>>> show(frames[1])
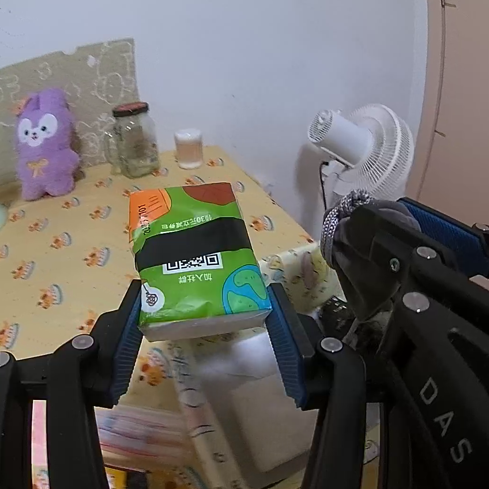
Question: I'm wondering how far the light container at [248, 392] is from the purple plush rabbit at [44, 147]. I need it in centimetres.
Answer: 53 centimetres

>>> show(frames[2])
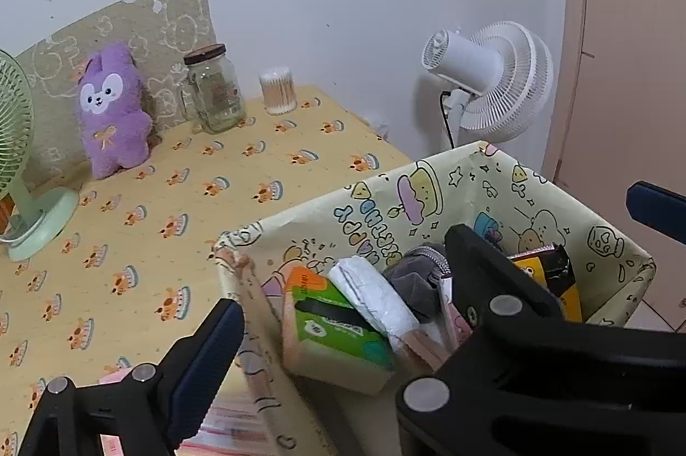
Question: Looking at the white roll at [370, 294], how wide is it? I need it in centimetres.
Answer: 2 centimetres

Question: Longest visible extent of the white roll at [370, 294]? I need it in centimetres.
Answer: 6 centimetres

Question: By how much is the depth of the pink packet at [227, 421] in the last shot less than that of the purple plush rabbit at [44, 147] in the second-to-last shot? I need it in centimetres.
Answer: 32 centimetres

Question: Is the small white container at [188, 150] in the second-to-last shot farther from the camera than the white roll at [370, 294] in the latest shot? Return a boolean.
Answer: true

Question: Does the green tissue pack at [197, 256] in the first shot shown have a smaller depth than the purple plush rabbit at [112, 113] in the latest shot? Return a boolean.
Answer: true

